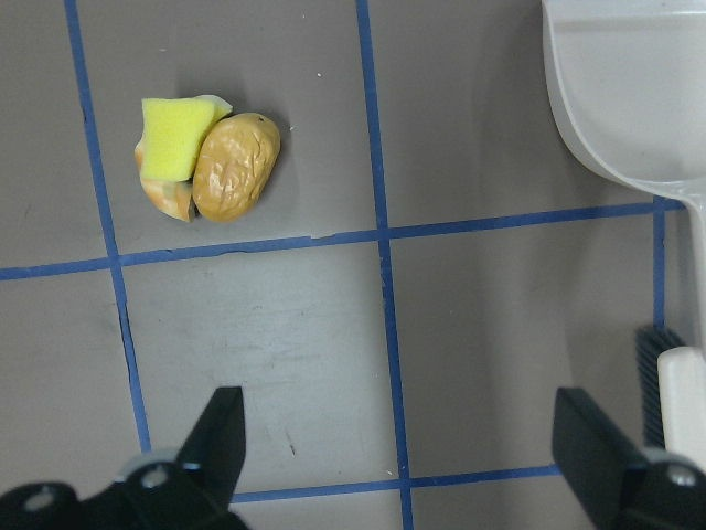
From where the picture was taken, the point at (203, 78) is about 17 in away.
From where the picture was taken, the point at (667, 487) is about 4 in away.
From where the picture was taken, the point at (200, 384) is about 18 in away.
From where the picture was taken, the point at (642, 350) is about 18 in away.
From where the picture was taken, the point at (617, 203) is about 17 in away.
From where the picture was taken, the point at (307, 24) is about 17 in away.
